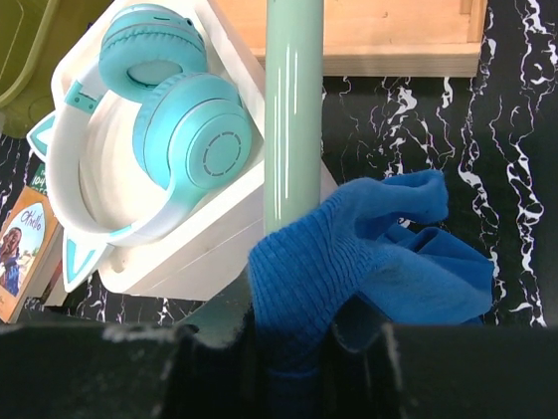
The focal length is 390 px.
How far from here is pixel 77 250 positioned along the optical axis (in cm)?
30.8

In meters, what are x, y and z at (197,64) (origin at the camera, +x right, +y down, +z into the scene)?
(-0.065, -0.115, 0.309)

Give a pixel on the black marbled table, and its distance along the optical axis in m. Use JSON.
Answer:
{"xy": [528, 111], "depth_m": 0.468}

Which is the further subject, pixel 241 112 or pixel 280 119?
pixel 241 112

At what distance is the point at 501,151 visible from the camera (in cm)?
46.9

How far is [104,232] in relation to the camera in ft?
1.001

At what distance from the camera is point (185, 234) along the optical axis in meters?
0.289

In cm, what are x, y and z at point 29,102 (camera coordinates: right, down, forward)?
(-39.4, -17.0, 62.1)

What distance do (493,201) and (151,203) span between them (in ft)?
1.270

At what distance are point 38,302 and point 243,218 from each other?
0.573m

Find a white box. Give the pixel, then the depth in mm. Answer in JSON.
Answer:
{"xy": [200, 251], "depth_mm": 311}

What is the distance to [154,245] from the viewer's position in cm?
30.4

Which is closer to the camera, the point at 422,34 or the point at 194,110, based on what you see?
the point at 194,110

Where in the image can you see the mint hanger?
(294,92)

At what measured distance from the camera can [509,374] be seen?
1.20 inches

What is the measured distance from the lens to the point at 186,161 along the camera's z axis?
10.03 inches

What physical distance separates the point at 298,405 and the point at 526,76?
550mm

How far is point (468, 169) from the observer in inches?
18.81

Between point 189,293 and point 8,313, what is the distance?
0.425m

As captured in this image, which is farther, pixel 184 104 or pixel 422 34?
pixel 422 34
